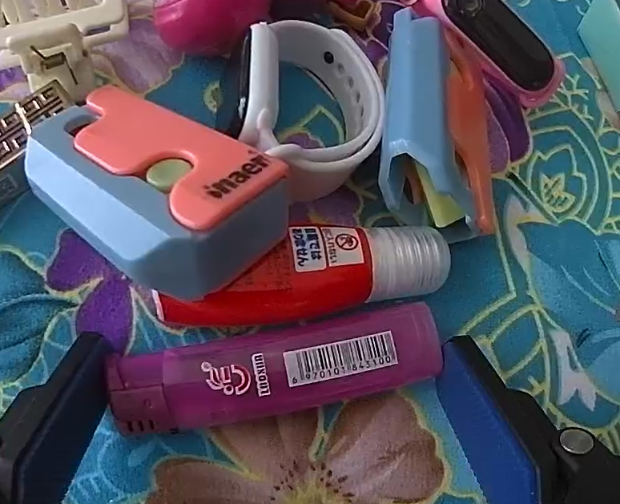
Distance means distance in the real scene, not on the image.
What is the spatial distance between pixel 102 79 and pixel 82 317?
0.083m

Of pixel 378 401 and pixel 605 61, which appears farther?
pixel 605 61

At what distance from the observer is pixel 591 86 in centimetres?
17.9

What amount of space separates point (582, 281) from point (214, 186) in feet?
0.398

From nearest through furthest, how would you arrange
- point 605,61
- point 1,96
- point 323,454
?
point 323,454
point 1,96
point 605,61

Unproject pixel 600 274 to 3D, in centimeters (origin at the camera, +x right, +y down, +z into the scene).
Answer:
(9.8, 1.0, 14.6)

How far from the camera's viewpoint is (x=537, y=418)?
8.6cm

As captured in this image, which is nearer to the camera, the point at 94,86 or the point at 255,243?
the point at 255,243

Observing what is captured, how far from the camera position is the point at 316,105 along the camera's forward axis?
15.8 centimetres

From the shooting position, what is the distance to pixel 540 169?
0.525 ft

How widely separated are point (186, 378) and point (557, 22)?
216 mm

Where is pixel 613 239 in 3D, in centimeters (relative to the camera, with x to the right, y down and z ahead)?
(10.9, -0.2, 15.2)

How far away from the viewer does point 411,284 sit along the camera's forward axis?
12.4 cm

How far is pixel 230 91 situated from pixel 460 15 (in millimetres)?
75

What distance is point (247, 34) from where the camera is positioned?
0.419 ft

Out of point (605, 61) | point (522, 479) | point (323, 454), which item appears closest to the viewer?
point (522, 479)

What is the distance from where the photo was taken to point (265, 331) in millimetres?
119

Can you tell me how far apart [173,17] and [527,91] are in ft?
0.377

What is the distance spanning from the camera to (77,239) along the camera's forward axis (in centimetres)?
12.7

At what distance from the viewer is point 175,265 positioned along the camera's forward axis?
0.305 feet

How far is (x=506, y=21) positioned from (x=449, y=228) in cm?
6.8

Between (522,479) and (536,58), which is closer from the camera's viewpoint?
(522,479)

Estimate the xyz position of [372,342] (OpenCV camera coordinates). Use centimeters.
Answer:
(1.5, 2.2, 11.6)
